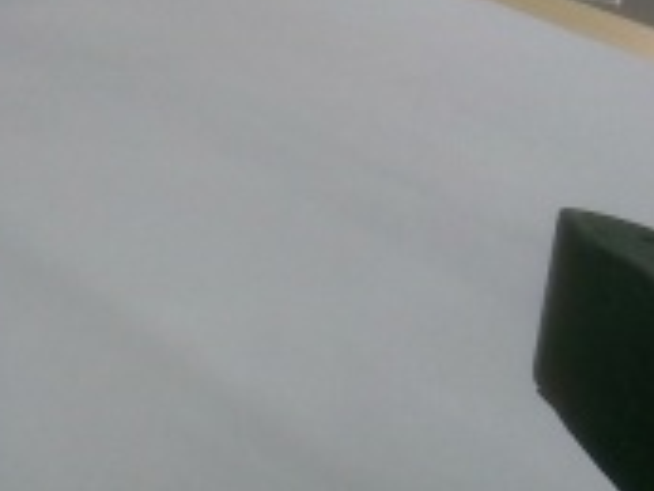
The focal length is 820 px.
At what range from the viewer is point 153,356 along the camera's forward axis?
0.775 ft

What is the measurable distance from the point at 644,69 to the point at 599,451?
0.370m

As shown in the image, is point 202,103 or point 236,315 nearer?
point 236,315

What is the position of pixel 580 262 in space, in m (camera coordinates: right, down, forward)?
(0.028, 0.002, 0.101)

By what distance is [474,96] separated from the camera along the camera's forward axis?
15.04 inches

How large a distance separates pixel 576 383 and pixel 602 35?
439mm

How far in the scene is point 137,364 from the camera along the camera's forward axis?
0.767 ft

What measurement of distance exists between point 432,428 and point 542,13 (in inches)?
13.81

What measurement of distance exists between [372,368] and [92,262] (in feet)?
0.308

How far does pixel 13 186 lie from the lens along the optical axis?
28.1 cm

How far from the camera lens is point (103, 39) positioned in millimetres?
369

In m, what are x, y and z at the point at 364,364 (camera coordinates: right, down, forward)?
(0.010, 0.035, 0.251)

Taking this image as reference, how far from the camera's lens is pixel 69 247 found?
10.37 inches

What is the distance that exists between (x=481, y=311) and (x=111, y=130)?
0.504 ft

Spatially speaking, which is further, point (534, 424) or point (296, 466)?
point (534, 424)

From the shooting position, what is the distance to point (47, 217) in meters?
0.272

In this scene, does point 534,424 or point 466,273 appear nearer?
point 534,424

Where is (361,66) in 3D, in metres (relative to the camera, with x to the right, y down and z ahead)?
(0.014, -0.084, 0.388)

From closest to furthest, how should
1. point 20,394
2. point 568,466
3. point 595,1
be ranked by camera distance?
point 20,394 < point 568,466 < point 595,1

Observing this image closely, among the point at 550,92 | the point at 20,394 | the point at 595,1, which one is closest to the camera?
the point at 20,394

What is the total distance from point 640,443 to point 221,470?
14.0 cm

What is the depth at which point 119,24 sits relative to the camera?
1.251 feet

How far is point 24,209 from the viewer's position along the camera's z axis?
10.74 inches
